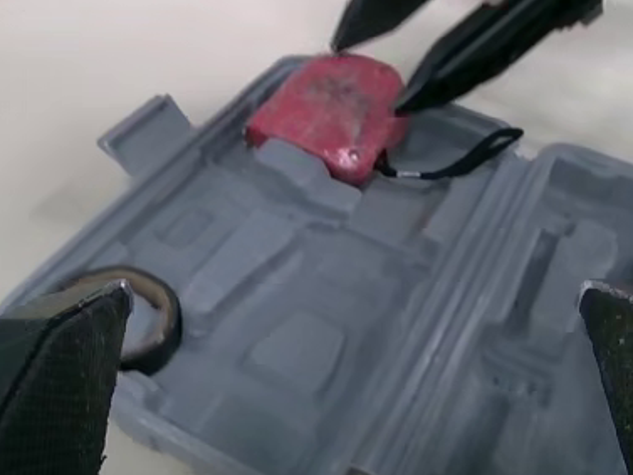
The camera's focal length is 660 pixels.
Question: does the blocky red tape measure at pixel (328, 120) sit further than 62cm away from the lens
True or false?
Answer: False

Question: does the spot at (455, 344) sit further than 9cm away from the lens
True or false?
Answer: True

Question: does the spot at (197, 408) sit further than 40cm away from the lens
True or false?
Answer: False

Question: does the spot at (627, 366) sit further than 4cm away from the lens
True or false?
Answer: True

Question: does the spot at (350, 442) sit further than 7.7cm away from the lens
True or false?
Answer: True

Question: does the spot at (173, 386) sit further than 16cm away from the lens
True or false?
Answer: True

